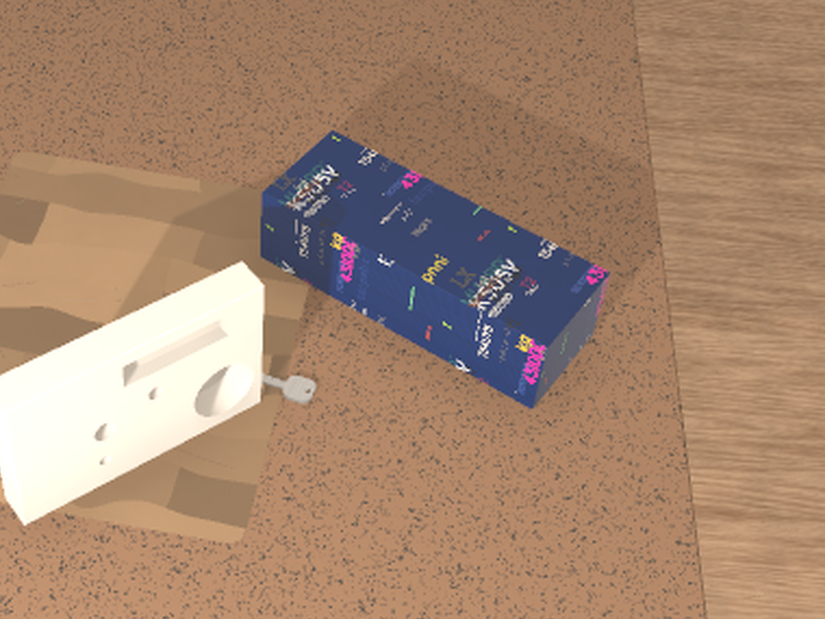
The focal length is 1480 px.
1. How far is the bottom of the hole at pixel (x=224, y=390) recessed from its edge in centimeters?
2.3 cm
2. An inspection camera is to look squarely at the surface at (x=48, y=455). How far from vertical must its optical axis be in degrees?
90 degrees
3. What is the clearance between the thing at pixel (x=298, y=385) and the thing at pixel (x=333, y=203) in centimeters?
7.6 cm
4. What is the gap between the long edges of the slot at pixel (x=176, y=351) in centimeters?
2.0 cm
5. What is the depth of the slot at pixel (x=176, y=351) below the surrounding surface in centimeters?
1.0 cm
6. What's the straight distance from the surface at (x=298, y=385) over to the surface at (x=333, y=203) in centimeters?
13.7 cm
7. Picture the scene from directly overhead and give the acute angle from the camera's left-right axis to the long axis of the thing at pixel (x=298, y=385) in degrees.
18 degrees
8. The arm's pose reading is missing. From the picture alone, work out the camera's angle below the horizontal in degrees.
48 degrees
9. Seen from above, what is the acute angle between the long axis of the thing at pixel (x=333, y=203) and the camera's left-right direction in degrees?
33 degrees
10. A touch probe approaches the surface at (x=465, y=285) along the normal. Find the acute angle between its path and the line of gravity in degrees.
1 degree
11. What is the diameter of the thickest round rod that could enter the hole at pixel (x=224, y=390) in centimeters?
4.8 cm
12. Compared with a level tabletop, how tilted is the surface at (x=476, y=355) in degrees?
90 degrees
